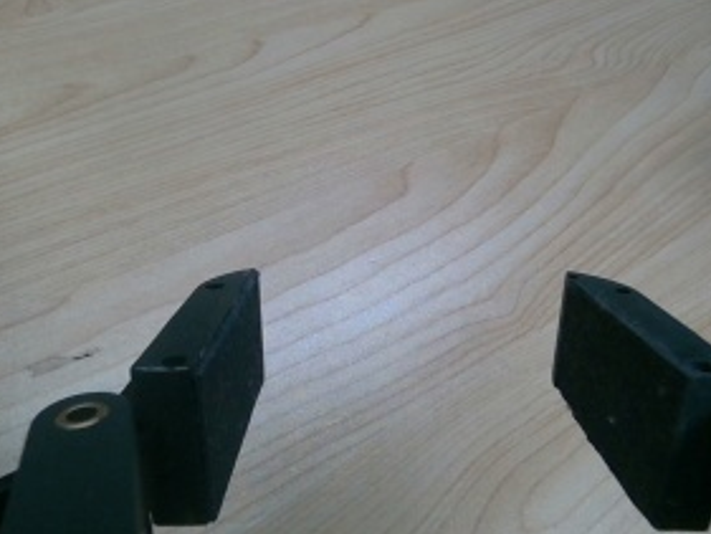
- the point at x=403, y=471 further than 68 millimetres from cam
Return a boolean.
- True
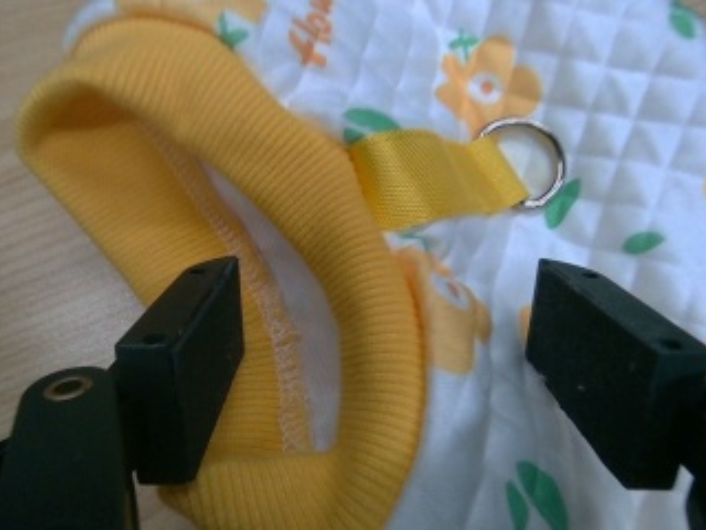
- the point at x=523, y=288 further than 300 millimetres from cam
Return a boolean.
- False
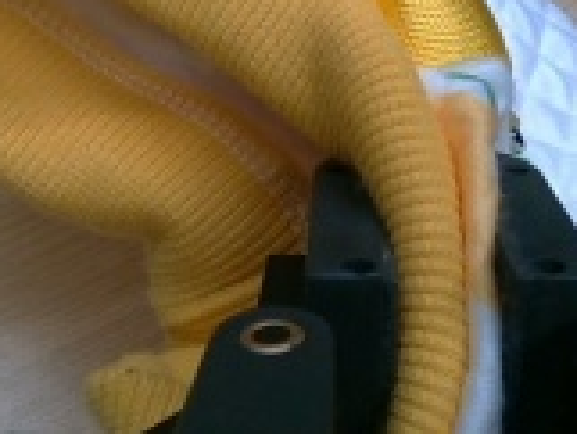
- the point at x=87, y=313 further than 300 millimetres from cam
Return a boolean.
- False
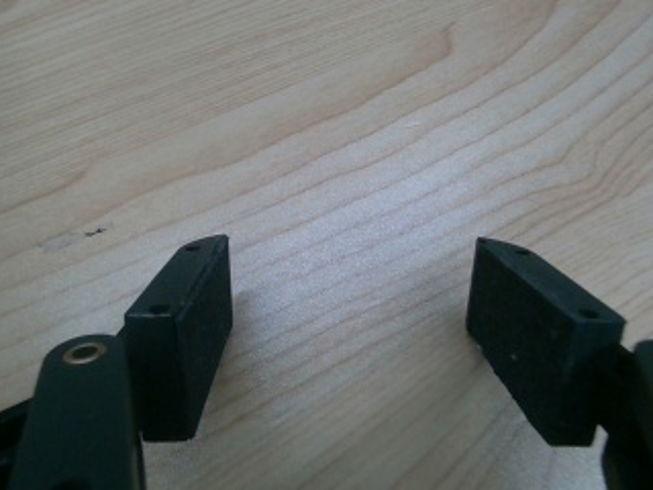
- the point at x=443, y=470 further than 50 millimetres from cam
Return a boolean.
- True
